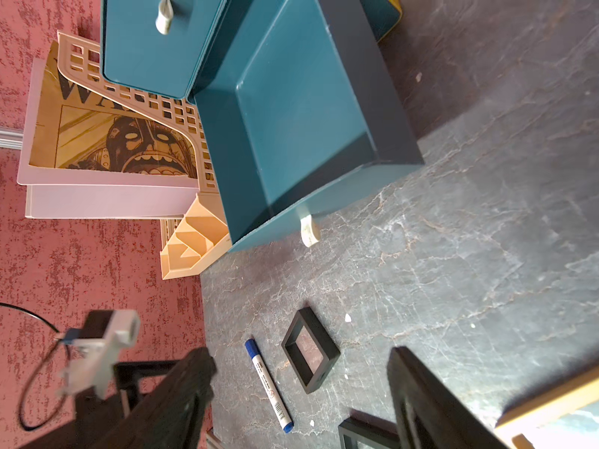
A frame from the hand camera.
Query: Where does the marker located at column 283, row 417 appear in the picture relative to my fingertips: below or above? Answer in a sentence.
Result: The marker located at column 283, row 417 appears below the fingertips in the picture.
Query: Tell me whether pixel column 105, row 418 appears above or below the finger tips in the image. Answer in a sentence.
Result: Pixel column 105, row 418 appears below the finger tips in the image.
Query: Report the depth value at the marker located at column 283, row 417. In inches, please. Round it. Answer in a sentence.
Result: From the lens, the marker located at column 283, row 417 is about 15 inches away.
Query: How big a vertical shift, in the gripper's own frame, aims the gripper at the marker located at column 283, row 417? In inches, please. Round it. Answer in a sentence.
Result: On the wrist cam picture, the marker located at column 283, row 417 is away from where the fingers aim, vertically, by 13 inches down.
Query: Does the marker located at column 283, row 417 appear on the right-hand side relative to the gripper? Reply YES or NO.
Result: NO
